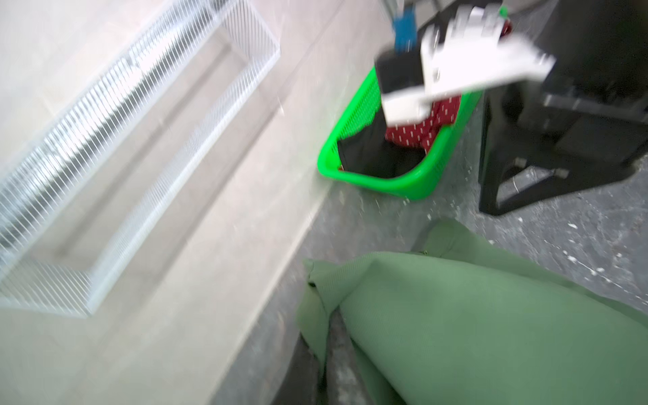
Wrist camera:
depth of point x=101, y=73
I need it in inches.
12.4 in.
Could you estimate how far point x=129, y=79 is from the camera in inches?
13.0 in.
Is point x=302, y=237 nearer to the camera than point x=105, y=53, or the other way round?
Point x=105, y=53.
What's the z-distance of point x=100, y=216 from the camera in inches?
13.8 in.
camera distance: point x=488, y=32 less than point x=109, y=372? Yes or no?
Yes.
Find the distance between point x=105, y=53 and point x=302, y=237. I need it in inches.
17.8 in.
